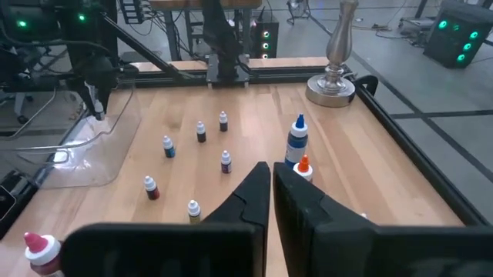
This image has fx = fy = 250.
If this photo were converted to a disparity image with closer points shown lighter, which would be lighter, the small blue-tipped bottle at pixel (298, 133) or the tiny bottle at pixel (41, 252)?
the tiny bottle
Moving the tiny bottle at pixel (41, 252) the greatest distance sideways to touch a side border, which border, left or right, would it touch?
right
Counting pixel rows from the top of the image, which of the tiny bottle at pixel (41, 252) or the small blue-tipped bottle at pixel (298, 133) has the higher row index?
the tiny bottle
If this photo were printed on thin paper and held up to a light, would the tiny bottle at pixel (41, 252) look to the left or right of the small dark bottle at pixel (201, 127) when seen from the front?
left
Suppose we store range-from-camera for the tiny bottle at pixel (41, 252) and the small blue-tipped bottle at pixel (298, 133). Which gets the maximum of the two ranges, the tiny bottle at pixel (41, 252) or the small blue-tipped bottle at pixel (298, 133)?
the small blue-tipped bottle
If the small blue-tipped bottle at pixel (298, 133) tows the small dark bottle at pixel (201, 127) behind it, which way is the pair heading in the image, right or left?
right
